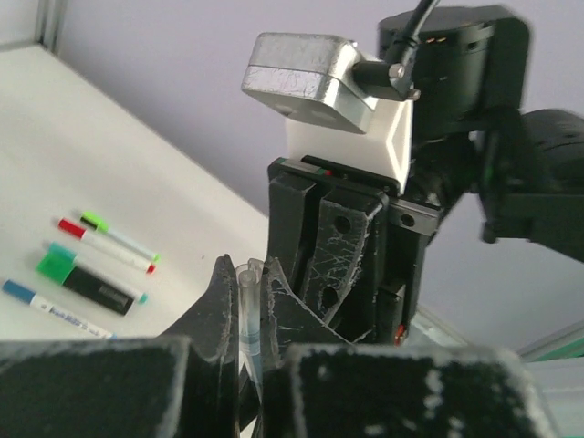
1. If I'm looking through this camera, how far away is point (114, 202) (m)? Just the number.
0.481
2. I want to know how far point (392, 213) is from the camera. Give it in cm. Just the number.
17.1
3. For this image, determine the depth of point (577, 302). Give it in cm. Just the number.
64.7
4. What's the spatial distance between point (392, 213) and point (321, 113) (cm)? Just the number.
5.3
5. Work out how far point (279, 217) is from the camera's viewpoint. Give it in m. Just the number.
0.190
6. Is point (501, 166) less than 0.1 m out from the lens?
nope
